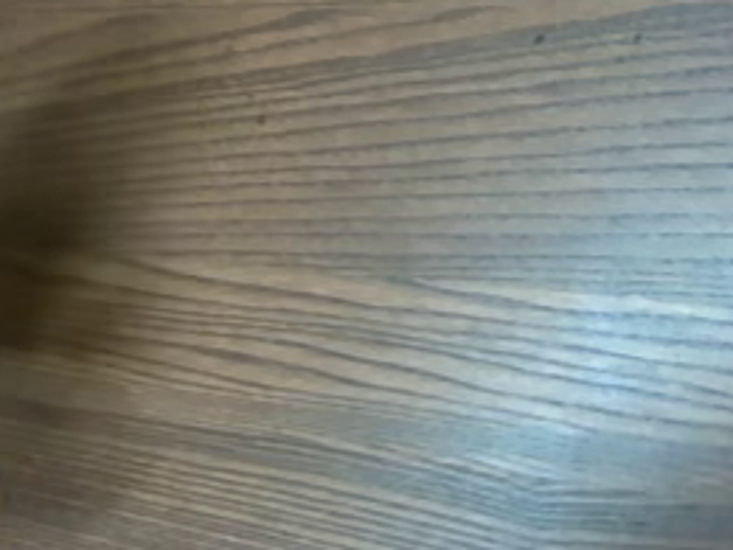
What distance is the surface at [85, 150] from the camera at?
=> roughly 44.4 centimetres
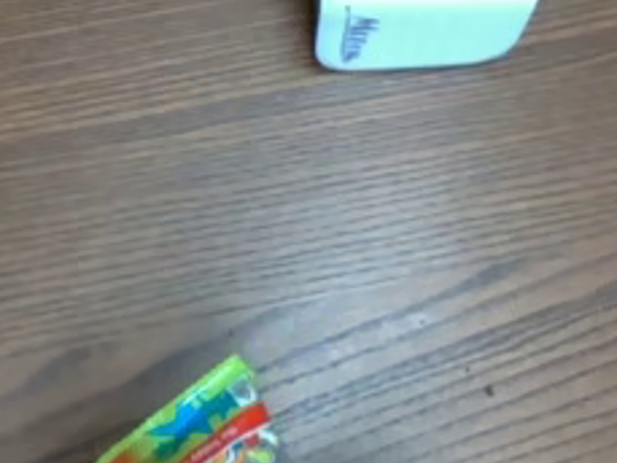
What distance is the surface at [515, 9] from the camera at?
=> roughly 35.1 centimetres
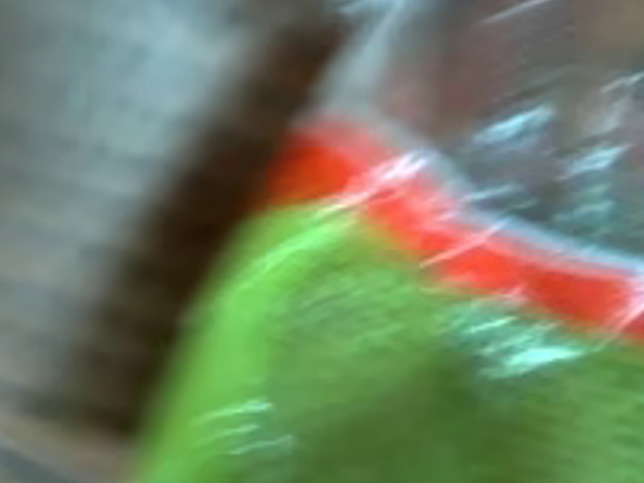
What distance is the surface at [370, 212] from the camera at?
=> roughly 12.1 centimetres
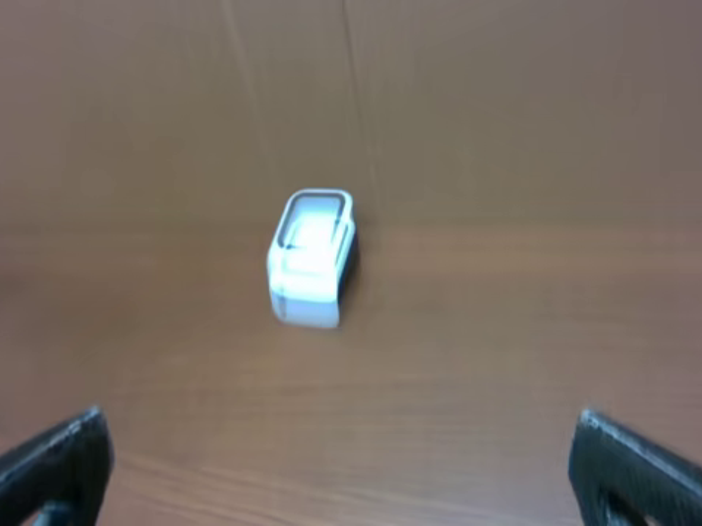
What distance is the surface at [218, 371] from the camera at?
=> roughly 53.8 centimetres
